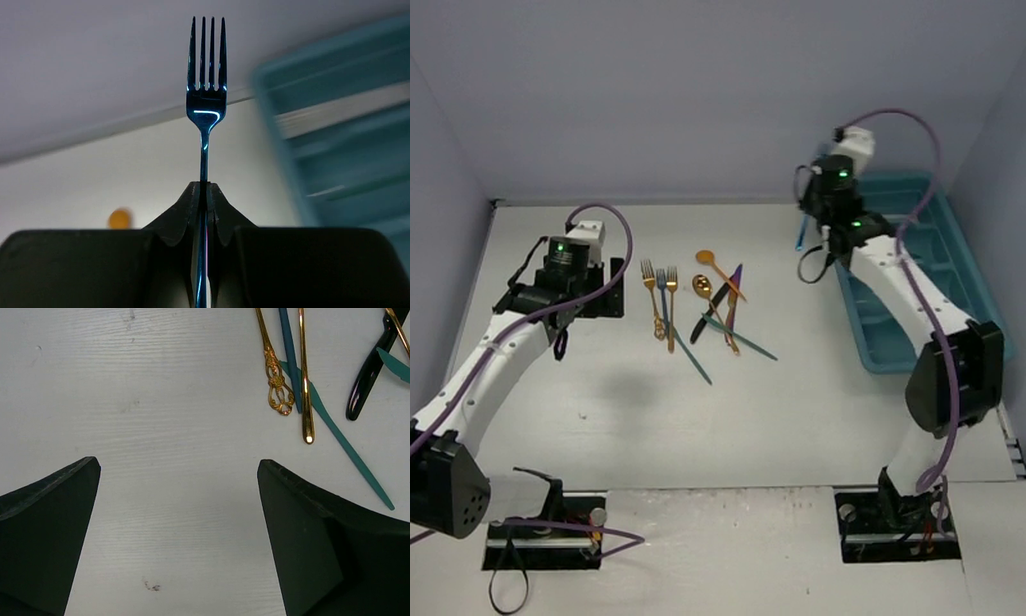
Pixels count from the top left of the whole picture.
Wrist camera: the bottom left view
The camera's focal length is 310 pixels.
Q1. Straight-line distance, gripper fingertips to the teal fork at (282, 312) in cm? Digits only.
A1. 21.6

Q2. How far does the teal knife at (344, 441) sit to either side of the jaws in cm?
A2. right by 15.9

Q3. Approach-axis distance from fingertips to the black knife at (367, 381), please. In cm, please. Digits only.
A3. 14.6

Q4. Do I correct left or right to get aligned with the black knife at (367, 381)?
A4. right

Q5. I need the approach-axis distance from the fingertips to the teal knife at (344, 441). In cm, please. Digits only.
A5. 10.6

